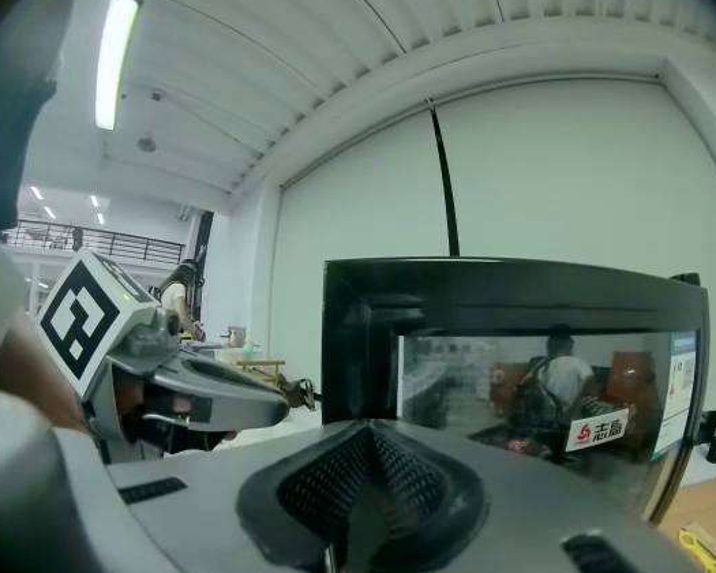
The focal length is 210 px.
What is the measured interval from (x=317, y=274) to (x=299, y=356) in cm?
67.3

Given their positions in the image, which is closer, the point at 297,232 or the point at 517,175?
the point at 517,175

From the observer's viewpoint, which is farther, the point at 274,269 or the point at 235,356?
the point at 274,269

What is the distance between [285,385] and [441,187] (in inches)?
70.49

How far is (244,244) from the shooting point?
2.029 m

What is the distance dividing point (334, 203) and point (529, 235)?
129.7cm

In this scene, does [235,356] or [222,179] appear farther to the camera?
[222,179]

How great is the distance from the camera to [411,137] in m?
1.241

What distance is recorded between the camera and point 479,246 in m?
0.933

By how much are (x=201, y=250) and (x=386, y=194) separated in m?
5.003

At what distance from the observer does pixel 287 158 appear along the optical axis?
5.902ft

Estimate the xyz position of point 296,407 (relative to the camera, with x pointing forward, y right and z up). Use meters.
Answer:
(1.462, -0.511, -0.956)

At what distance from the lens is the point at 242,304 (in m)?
1.892

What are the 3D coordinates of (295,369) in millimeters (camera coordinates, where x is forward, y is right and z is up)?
(1604, -534, -677)

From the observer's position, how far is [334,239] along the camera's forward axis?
58.91 inches

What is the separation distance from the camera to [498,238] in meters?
0.879

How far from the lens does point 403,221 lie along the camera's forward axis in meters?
1.187
